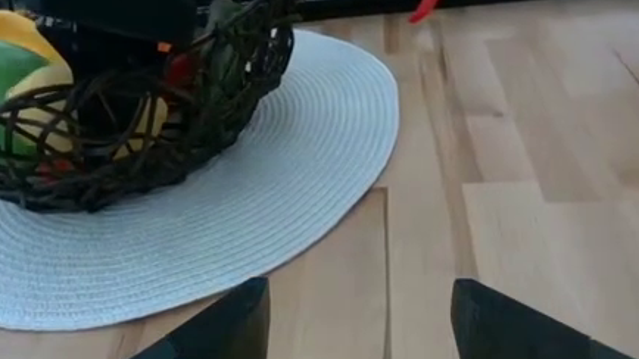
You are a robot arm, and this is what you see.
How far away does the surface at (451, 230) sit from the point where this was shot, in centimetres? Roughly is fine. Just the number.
26
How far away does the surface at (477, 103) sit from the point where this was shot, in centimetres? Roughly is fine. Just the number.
35
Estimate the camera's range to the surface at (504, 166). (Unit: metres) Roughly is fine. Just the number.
0.29
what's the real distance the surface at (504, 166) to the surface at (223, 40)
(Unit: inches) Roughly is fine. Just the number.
7
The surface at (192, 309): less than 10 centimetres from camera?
no
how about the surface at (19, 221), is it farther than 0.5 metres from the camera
no
